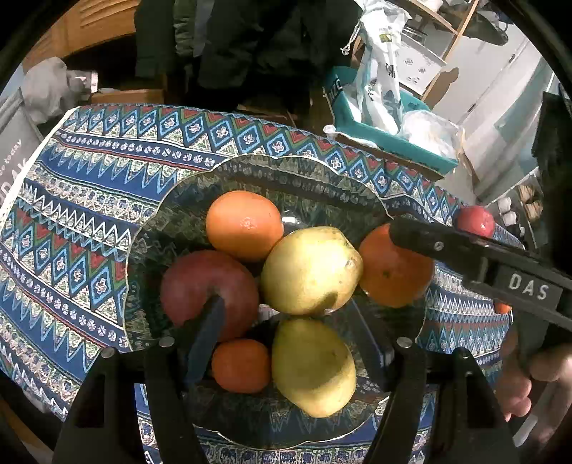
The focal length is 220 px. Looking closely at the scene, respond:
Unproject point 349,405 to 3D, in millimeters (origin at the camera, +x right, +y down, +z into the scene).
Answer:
(61, 156, 158)

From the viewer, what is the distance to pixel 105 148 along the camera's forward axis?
7.75 inches

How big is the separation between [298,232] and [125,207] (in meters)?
0.188

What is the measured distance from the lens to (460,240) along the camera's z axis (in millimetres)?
82

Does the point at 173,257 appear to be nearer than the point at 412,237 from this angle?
No

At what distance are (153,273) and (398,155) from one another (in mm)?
484

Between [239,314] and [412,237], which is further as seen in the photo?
[239,314]

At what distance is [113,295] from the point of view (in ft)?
0.514

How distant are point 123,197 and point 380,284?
26.3cm

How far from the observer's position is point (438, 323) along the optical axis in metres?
0.198

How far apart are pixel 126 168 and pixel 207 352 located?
23.5cm

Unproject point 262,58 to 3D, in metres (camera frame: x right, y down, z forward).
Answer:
(-0.052, -0.426, 0.378)

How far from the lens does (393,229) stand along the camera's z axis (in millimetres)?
125

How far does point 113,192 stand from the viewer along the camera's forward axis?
0.618 ft

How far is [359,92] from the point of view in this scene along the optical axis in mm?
381

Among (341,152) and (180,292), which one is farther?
(341,152)

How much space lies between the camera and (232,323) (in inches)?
5.18
